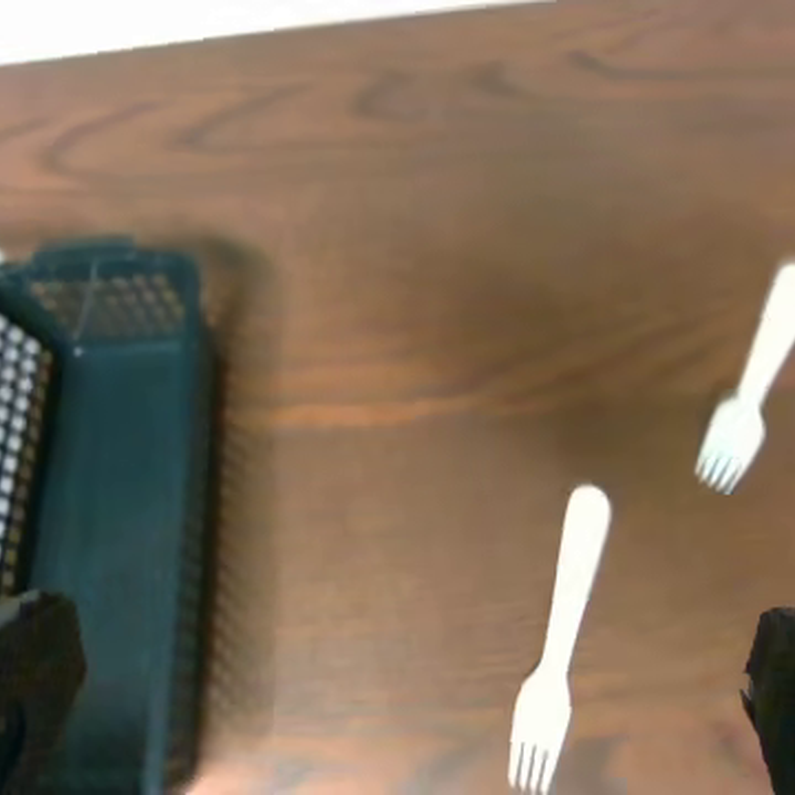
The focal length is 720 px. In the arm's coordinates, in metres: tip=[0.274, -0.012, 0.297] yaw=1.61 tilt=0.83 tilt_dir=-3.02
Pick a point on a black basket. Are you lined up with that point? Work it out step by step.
Black basket: pixel (73, 451)
Spot straight below the gripper: (462, 688)
Offset right in the picture ≈ -0.235 m
Offset up in the picture ≈ 0.132 m
Picture right, in the arm's axes = (cos(yaw), sin(yaw)) = (cos(1.61), sin(1.61)) = (-0.039, 0.999)
Picture up, in the arm's axes = (-sin(yaw), cos(yaw)) = (-0.999, -0.039)
Move = offset right · picture right + offset up · picture up = -0.235 · (-0.039, 0.999) + 0.132 · (-0.999, -0.039) = (-0.123, -0.240) m
New position = tip + move = (0.274, -0.012) + (-0.123, -0.240) = (0.151, -0.252) m
Length of the move = √((-0.123)² + (-0.240)²) = 0.270 m
Lined up (within 0.02 m)? 0.270 ≥ 0.02, so no
